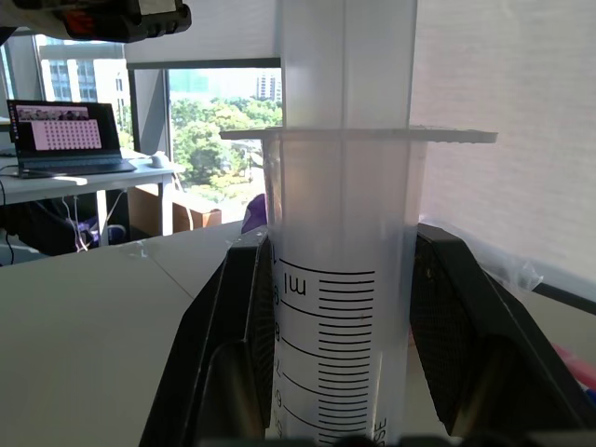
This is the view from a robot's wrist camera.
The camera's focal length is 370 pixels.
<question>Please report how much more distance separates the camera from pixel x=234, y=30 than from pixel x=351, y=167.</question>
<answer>It's 0.89 meters deeper.</answer>
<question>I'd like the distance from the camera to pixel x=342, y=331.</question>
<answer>Estimated at 0.08 meters.</answer>
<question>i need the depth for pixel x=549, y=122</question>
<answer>It's 0.56 meters away.</answer>
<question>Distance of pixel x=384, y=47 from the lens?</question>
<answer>Close to 0.07 meters.</answer>
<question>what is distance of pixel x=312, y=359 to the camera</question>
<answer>I'd say 0.09 meters.</answer>
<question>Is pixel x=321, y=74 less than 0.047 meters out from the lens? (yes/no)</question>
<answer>no</answer>
